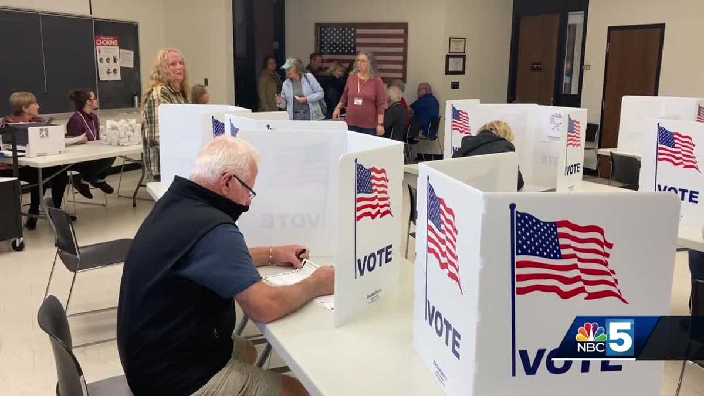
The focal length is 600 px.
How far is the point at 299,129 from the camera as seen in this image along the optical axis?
2.41m

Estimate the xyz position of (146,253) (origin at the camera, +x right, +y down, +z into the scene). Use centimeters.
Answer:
(-55, 15, 162)

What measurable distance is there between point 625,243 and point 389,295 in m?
0.89

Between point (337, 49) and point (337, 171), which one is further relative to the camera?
point (337, 49)

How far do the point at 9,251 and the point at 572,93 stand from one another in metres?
7.20

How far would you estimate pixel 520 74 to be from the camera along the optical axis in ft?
30.3

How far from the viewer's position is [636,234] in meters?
1.21

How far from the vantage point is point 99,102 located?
723cm

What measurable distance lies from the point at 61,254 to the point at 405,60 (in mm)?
6564

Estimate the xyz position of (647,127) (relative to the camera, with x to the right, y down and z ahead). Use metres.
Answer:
(1.57, -0.37, 3.21)

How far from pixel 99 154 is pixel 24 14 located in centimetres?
228

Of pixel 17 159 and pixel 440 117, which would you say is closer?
pixel 17 159

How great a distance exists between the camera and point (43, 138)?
15.6 ft

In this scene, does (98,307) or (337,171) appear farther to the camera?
(98,307)

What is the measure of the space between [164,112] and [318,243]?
155 centimetres

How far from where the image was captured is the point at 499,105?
4.26 m

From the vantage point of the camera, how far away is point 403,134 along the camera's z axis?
25.9 ft

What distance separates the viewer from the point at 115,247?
336cm

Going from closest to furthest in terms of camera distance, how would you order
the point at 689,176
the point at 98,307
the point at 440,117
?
the point at 689,176
the point at 98,307
the point at 440,117

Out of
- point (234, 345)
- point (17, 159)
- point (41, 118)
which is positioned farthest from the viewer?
point (41, 118)

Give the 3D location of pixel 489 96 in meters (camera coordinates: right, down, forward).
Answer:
(2.11, -1.55, 9.24)

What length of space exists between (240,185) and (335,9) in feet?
25.8

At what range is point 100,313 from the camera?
3549 mm
